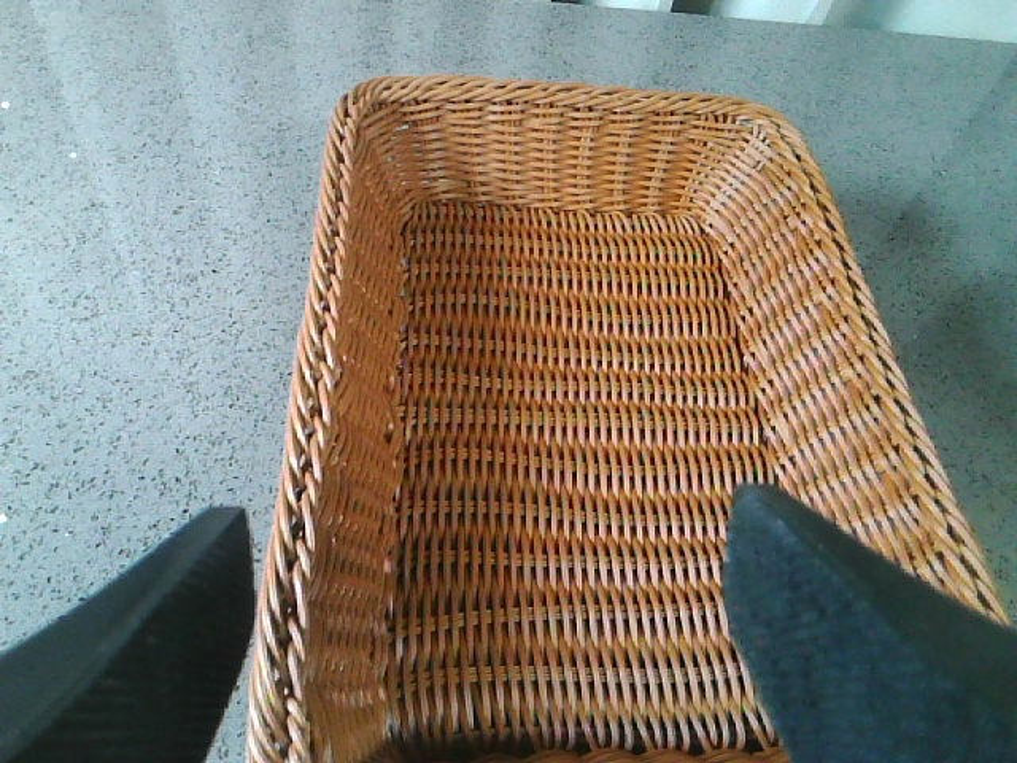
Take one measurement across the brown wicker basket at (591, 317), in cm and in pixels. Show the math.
True span ≈ 23.9 cm
Opposite edges: (290, 419), (919, 419)
Span in pixels = 919 - 290 = 629 px
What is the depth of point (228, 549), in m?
0.100
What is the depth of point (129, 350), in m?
0.364
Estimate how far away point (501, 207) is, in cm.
43.2
